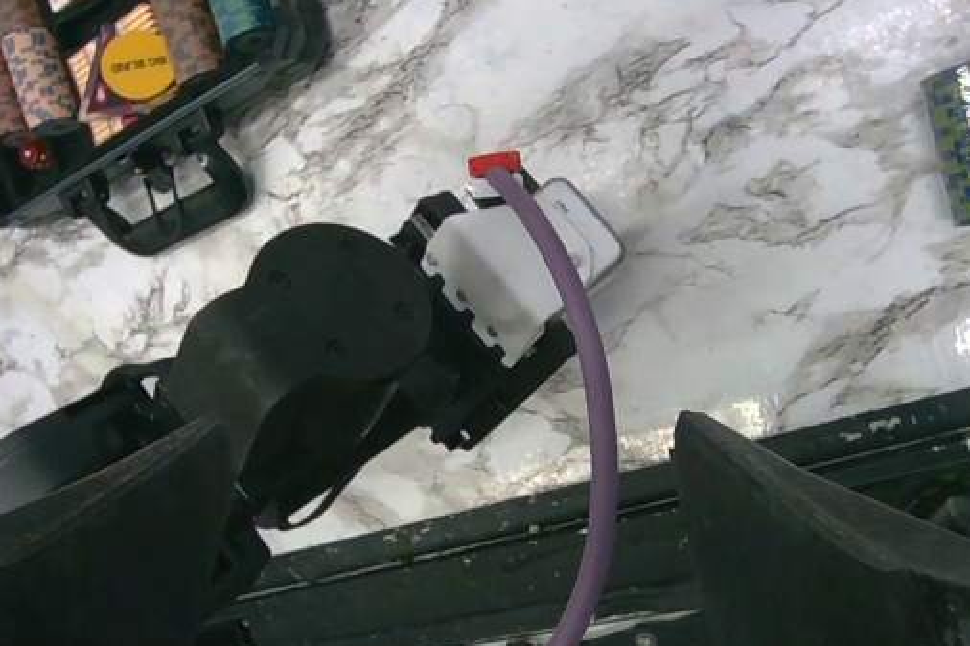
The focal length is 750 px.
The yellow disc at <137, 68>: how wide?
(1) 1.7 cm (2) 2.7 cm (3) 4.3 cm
(3) 4.3 cm
